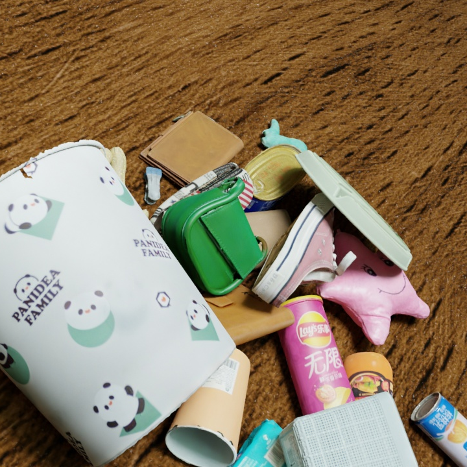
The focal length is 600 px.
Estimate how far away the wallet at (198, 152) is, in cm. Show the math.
Edge pixels: (165, 175), (222, 125)
Physical size ≈ 11.4 cm
Apparent size = √((222 − 165)² + (175 − 125)²) = 76 px
Depth = focal length × physical size ÷ apparent size = 600 × 11.4 ÷ 76 = 90.0 cm
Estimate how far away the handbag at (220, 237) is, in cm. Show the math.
Edge pixels: (186, 197), (228, 293)
Physical size ≈ 13.4 cm
Apparent size = √((228 − 186)² + (293 − 197)²) = 105 px
Depth = focal length × physical size ÷ apparent size = 600 × 13.4 ÷ 105 = 76.6 cm
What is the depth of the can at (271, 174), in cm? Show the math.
Edge pixels: (245, 210), (298, 161)
Physical size ≈ 11.2 cm
Apparent size = √((298 − 245)² + (210 − 161)²) = 72 px
Depth = focal length × physical size ÷ apparent size = 600 × 11.2 ÷ 72 = 93.3 cm
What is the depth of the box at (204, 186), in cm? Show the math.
Edge pixels: (150, 217), (254, 189)
Physical size ≈ 14.4 cm
Apparent size = √((254 − 150)² + (217 − 189)²) = 108 px
Depth = focal length × physical size ÷ apparent size = 600 × 14.4 ÷ 108 = 80.0 cm
